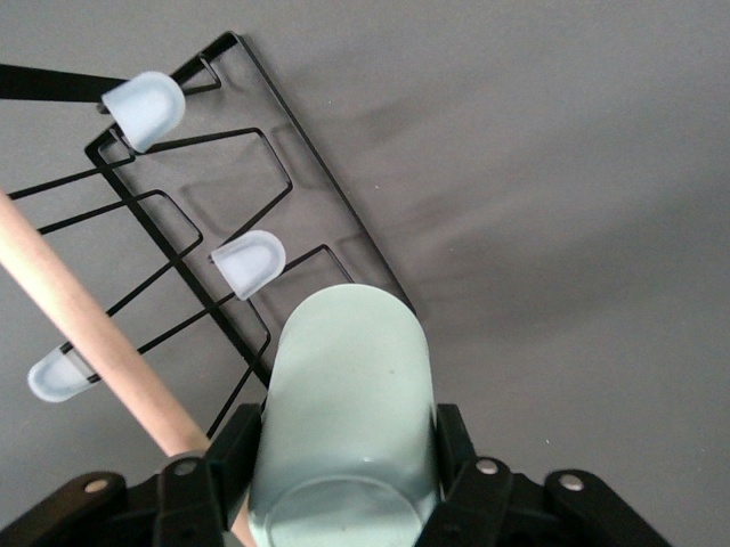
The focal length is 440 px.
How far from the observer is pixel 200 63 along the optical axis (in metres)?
0.28

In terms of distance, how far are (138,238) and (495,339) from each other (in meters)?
0.28

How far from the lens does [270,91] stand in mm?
285

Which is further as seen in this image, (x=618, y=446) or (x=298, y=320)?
(x=618, y=446)

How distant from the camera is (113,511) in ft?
0.34

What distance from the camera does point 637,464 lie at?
36.6 cm

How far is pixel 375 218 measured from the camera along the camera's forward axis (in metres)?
0.31

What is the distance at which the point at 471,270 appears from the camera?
1.044ft

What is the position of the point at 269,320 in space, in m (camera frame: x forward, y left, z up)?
(0.337, 0.075, -0.035)

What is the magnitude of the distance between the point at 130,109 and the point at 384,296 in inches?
4.56

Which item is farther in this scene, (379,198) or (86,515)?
(379,198)

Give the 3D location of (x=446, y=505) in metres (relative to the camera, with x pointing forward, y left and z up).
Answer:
(0.091, -0.016, -0.048)

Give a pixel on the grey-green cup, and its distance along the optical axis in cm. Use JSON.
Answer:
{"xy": [345, 409], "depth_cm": 12.8}

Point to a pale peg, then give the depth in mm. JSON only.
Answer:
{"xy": [250, 261], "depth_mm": 158}

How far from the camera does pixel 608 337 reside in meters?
0.33

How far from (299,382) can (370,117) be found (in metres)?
0.20

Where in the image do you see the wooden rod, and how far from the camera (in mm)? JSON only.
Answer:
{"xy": [98, 331], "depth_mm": 150}

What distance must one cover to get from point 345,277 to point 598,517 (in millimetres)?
245

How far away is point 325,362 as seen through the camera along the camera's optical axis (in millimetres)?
147

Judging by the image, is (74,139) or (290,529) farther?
(74,139)
